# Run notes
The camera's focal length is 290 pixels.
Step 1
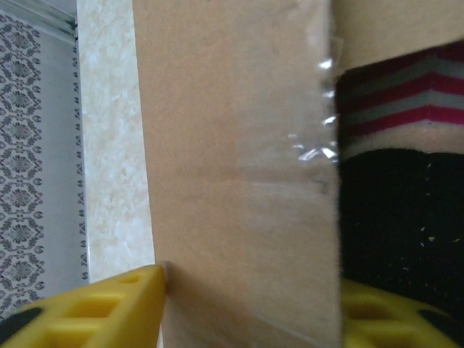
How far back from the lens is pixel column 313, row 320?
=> Roughly 0.054 m.
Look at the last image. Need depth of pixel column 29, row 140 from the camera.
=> It's roughly 0.511 m from the lens.
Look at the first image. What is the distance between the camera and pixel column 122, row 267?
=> Estimated at 0.416 m.
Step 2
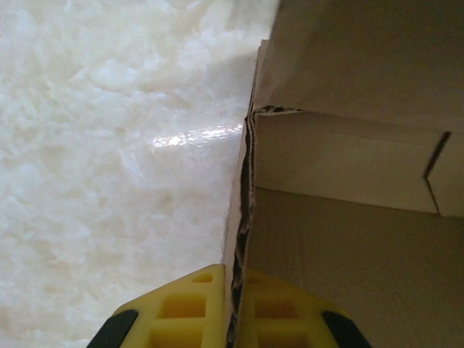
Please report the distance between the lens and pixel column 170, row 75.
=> The depth is 0.268 m.
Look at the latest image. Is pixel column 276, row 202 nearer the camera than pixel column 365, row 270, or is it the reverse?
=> Pixel column 365, row 270, I think.
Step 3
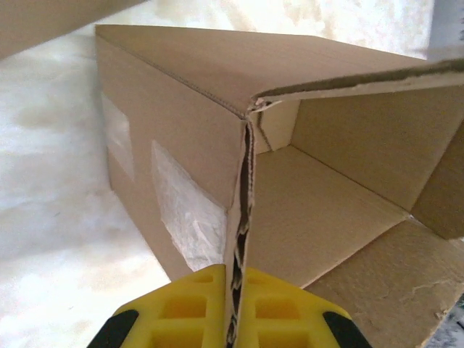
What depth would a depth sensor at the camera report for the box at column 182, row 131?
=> Around 0.112 m.
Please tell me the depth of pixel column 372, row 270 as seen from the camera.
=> Looks like 0.206 m.
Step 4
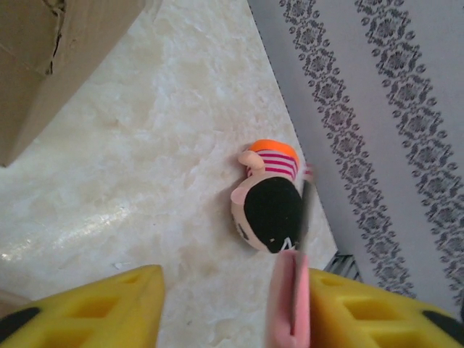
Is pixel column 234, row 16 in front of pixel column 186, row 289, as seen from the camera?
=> nope
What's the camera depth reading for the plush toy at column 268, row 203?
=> The camera is 0.368 m from the plush toy at column 268, row 203.
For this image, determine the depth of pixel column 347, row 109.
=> Looks like 0.579 m.
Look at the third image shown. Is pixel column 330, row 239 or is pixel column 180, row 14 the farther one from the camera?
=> Pixel column 180, row 14 sits farther back.
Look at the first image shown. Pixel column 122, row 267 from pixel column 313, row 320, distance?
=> Somewhere around 0.415 m.
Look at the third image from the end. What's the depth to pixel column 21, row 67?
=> Somewhere near 0.280 m.
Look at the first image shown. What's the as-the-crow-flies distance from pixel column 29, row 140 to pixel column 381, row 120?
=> 0.590 m
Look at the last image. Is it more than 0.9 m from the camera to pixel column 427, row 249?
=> nope
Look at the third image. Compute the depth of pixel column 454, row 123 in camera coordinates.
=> The depth is 0.213 m.
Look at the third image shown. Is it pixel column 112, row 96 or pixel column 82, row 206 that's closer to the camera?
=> It's pixel column 112, row 96.
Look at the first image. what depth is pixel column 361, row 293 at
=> Around 0.072 m.
